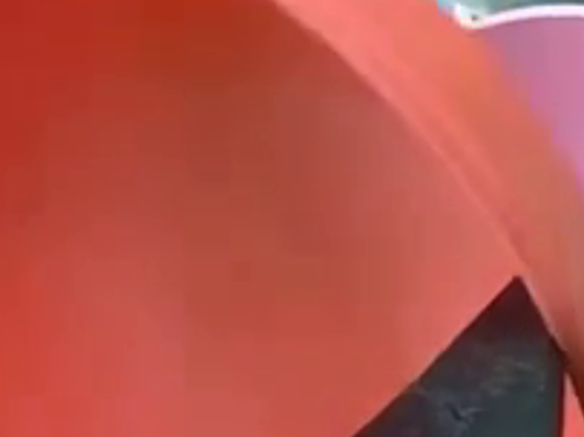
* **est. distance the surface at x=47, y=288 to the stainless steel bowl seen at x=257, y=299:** no stainless steel bowl in this image
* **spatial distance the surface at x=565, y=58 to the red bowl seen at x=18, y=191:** 6.1 inches
